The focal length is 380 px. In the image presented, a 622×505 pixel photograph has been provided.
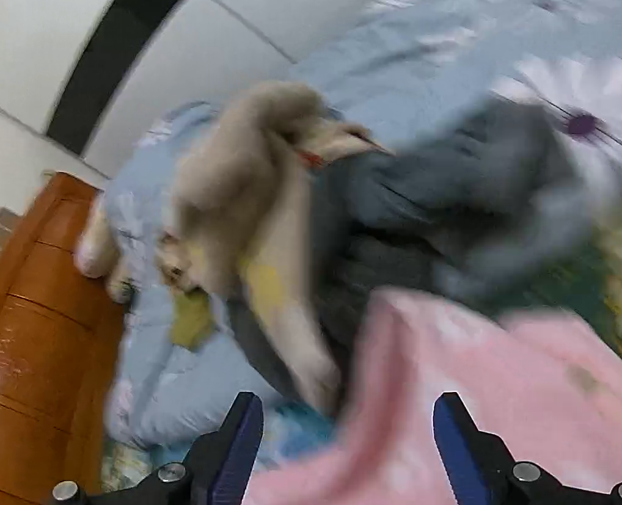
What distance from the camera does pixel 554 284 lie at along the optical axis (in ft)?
0.838

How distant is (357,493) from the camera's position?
0.268 meters

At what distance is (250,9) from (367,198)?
1.354 m

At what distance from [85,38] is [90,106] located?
0.345 meters

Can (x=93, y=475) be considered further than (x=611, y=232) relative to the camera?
Yes

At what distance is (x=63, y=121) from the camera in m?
1.490

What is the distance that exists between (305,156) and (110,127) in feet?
5.272

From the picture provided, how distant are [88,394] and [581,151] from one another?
1346mm

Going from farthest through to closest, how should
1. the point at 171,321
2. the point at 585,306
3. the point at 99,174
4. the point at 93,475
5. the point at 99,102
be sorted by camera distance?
the point at 99,174, the point at 99,102, the point at 93,475, the point at 171,321, the point at 585,306

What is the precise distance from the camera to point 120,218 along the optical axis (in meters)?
0.983

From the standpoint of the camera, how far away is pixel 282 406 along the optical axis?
1.437ft

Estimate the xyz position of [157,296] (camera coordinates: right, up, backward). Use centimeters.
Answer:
(-34.8, -9.1, -79.7)

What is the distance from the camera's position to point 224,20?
127.8 centimetres

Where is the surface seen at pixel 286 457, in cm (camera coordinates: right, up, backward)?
(-3.2, -23.5, -38.7)

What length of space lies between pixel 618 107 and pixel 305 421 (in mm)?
451

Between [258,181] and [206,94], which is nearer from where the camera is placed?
[258,181]

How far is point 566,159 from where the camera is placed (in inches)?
9.48

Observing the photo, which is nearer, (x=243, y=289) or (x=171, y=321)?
(x=243, y=289)

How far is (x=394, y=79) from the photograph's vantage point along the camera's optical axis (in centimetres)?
58.3

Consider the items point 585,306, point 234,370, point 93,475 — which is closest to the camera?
point 585,306

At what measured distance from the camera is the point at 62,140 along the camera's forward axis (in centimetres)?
155.9

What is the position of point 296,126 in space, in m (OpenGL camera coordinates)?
(-0.019, 0.146, -0.418)

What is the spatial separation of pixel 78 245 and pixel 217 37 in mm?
986
